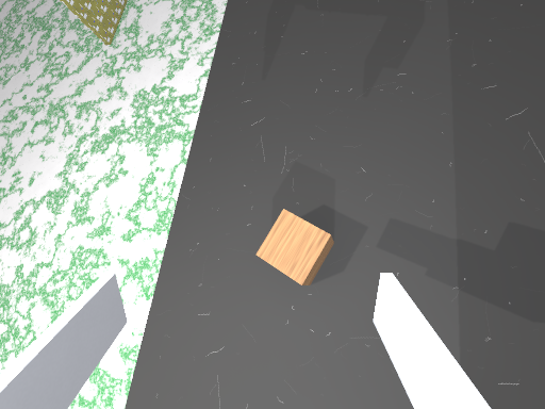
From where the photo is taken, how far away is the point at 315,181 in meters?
0.28

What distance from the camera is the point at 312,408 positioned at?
220 mm

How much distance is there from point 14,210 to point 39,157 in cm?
31.3

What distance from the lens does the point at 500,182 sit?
22.9 centimetres

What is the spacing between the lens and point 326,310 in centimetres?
23.9

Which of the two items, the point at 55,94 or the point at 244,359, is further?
the point at 55,94

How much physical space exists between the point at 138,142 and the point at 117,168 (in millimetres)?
164

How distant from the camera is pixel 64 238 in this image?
1.22m

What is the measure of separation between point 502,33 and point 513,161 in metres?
0.14

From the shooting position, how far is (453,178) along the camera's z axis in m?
0.24

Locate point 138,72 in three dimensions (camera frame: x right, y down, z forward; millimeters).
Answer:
(-731, -720, 1417)

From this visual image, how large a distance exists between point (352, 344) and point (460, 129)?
22.6 centimetres

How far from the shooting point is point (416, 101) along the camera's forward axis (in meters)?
0.27

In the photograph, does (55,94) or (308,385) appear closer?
(308,385)

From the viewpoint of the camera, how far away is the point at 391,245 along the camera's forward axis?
239 millimetres

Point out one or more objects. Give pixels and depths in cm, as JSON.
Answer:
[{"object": "cube", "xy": [296, 247], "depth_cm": 21.5}]

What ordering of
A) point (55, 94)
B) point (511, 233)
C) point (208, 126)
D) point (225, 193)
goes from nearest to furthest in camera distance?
point (511, 233), point (225, 193), point (208, 126), point (55, 94)

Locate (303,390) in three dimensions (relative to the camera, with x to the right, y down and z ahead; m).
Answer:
(0.027, 0.162, 0.226)
